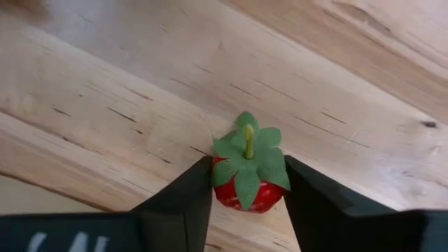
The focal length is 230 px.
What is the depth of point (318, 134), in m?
0.117
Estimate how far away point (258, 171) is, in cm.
9.1
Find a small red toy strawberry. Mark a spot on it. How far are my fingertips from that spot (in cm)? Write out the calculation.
Where the fingertips would meet: at (250, 165), depth ~ 10.9 cm
Small red toy strawberry: at (249, 176), depth ~ 8.9 cm
Forward = object depth - fingertip depth = 8.9 - 10.9 = -2.0 cm
Right of the fingertips ~ -0.2 cm
Down from the fingertips ~ 0.1 cm
Straight-line distance = sqrt(forward**2 + right**2 + down**2) = sqrt((-2.0)**2 + (-0.2)**2 + 0.1**2) = 2.0 cm
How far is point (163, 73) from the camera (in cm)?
10.8
